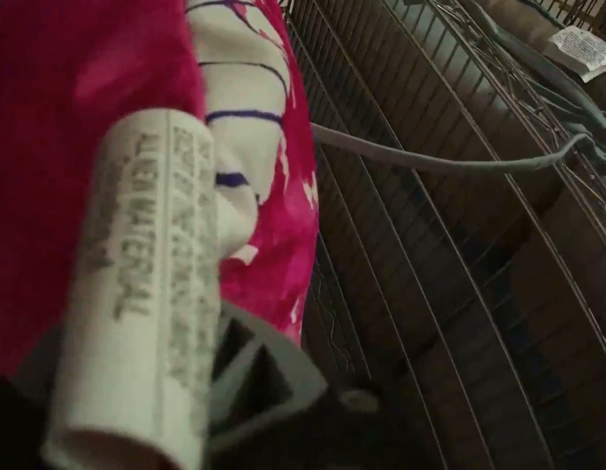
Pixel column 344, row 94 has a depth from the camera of 61.4cm.
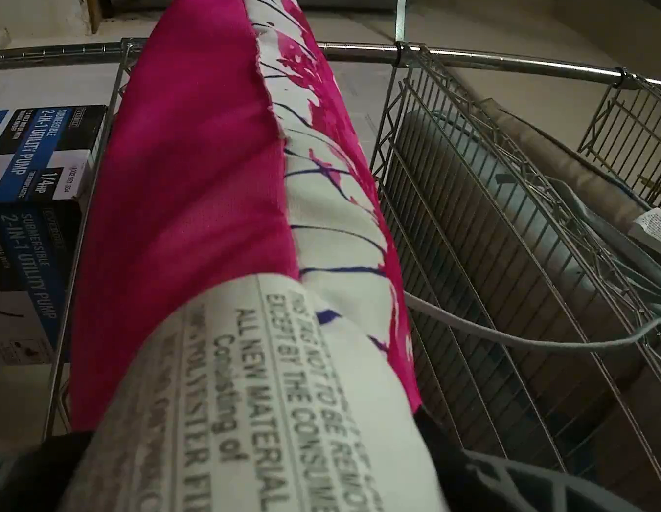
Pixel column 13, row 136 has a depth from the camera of 46.1cm.
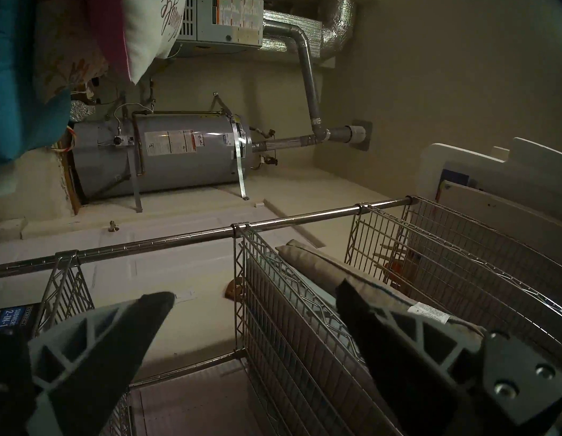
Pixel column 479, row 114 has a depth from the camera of 163.0cm.
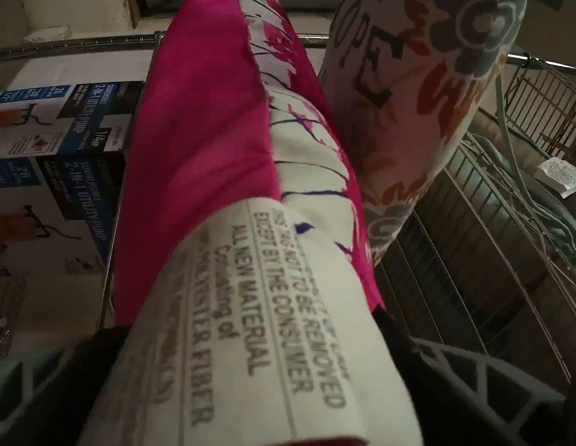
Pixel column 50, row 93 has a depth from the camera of 49.0cm.
